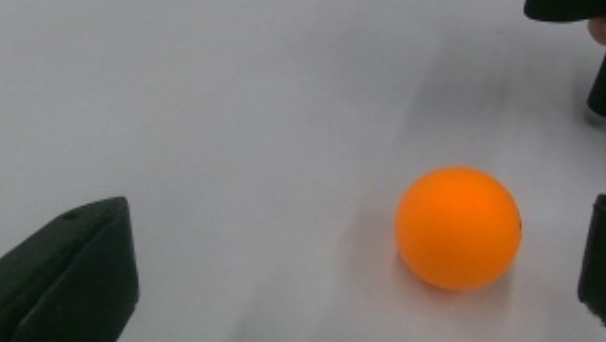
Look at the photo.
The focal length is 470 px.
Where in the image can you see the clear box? Not in view
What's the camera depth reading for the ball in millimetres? 138 mm
